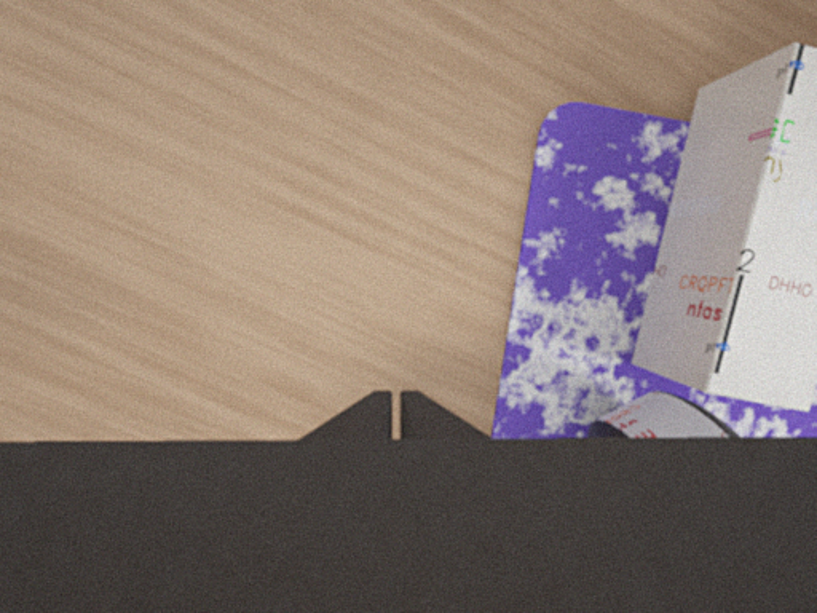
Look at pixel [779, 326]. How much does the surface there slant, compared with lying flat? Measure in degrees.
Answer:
approximately 0°
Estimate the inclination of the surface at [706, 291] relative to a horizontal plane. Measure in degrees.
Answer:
approximately 90°
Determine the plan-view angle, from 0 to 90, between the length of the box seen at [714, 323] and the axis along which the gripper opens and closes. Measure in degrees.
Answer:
approximately 79°
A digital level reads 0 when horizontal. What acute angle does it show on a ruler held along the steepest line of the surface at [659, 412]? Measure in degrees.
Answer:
approximately 85°
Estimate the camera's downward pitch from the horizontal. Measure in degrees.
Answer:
approximately 81°
